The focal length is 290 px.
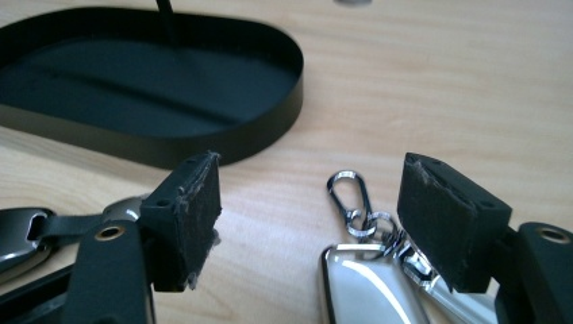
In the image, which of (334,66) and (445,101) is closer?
(445,101)

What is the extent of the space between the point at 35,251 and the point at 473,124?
26.8cm

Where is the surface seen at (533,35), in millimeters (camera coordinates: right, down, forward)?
(240, -122, 283)

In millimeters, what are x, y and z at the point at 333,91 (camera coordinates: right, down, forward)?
(38, -57, 236)

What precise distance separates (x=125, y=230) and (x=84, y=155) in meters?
0.17

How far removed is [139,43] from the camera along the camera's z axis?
29.7 cm

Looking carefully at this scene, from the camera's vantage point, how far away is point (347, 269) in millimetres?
125

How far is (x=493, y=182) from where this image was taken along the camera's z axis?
16.9 cm

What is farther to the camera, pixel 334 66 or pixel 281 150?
pixel 334 66

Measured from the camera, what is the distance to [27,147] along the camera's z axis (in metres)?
0.21

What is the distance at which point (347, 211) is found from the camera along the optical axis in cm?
15.4

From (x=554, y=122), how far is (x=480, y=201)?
19.7cm

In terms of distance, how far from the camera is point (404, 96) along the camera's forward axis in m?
0.23

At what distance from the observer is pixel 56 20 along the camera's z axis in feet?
0.97

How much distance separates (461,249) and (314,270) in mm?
83

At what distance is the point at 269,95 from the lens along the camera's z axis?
9.06 inches

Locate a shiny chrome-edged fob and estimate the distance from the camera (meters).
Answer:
(368, 286), 0.119 meters

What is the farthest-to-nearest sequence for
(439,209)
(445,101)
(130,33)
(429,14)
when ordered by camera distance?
1. (429,14)
2. (130,33)
3. (445,101)
4. (439,209)
